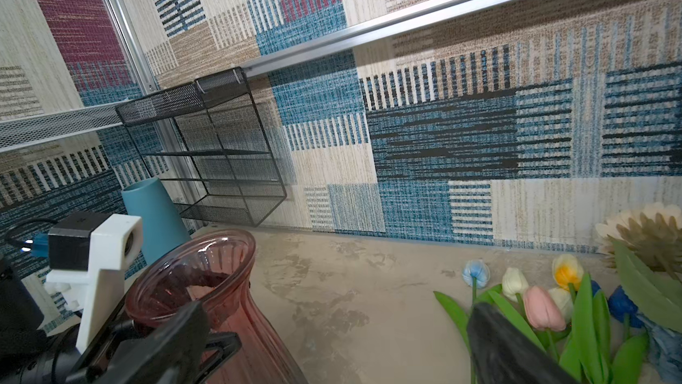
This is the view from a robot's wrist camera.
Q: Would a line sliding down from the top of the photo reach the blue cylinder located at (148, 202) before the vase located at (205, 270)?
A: Yes.
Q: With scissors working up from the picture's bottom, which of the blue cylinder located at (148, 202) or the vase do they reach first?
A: The vase.
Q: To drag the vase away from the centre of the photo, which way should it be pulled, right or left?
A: Left.
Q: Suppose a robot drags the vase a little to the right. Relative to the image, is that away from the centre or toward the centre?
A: Toward the centre.
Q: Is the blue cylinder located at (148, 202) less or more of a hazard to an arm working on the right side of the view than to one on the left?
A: Less.
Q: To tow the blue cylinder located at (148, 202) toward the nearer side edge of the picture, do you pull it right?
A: No.
